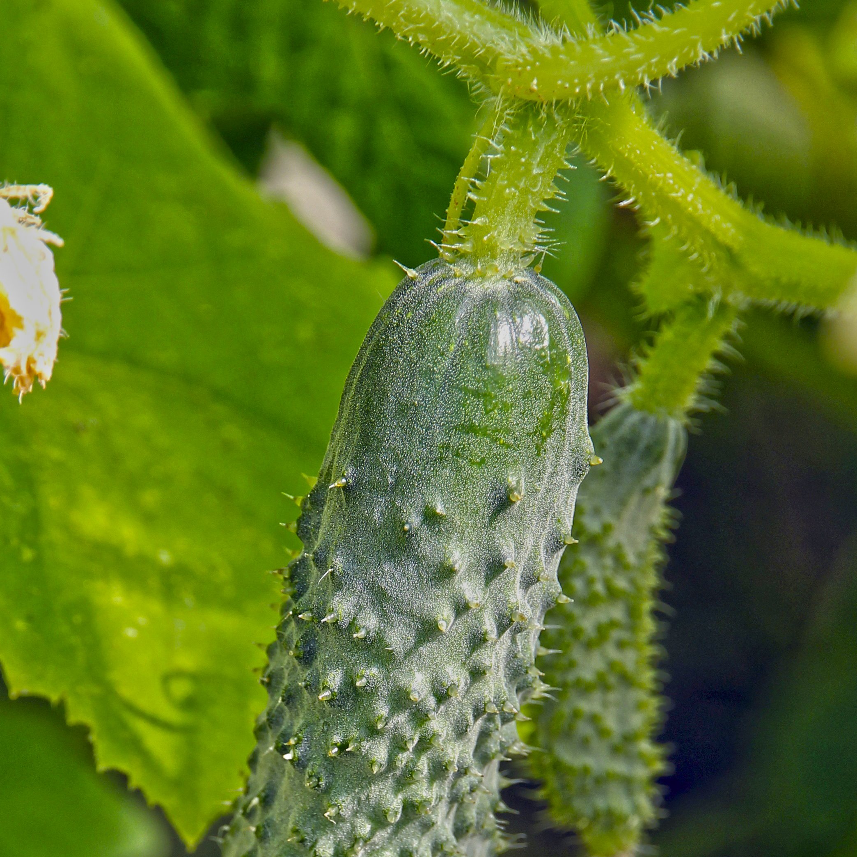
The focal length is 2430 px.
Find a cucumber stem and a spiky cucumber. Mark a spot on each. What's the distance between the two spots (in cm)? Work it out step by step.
Cucumber stem: at (512, 190), depth: about 23.4 cm
Spiky cucumber: at (384, 785), depth: about 24.1 cm
Gap in the image plane: about 5.9 cm
Depth gap = 24.1 - 23.4 = 0.7 cm
Distance = sqrt(gap in the image plane^2 + depth gap^2) = sqrt(5.9^2 + 0.7^2) = 5.9 cm
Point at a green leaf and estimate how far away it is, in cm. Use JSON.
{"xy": [129, 393], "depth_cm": 29.7}
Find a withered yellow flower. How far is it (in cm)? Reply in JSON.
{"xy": [3, 264], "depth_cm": 21.9}
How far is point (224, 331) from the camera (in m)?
0.305
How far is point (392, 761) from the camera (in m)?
0.241
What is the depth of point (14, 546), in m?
0.283
